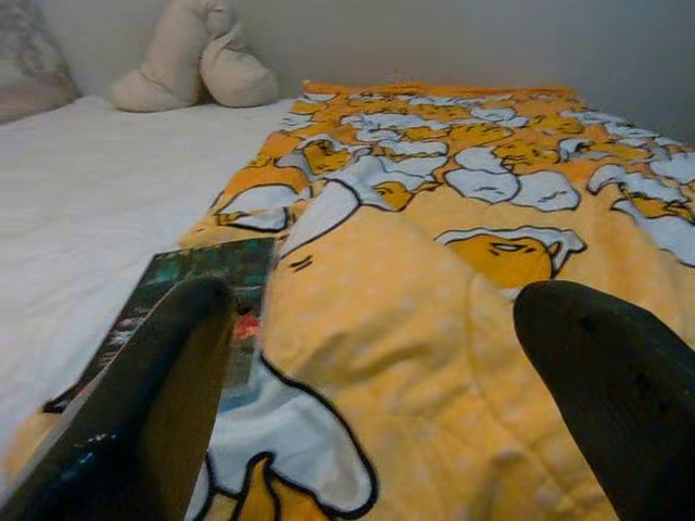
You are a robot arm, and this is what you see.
How far into the scene is the spot at (125, 200), counting from the camera?
67.4 centimetres
I'd like the distance from the camera to the spot at (592, 376).
7.9 centimetres
How much distance separates the camera from the spot at (565, 217)?
52.0 centimetres
The spot at (579, 110) — depth?
102.7 centimetres
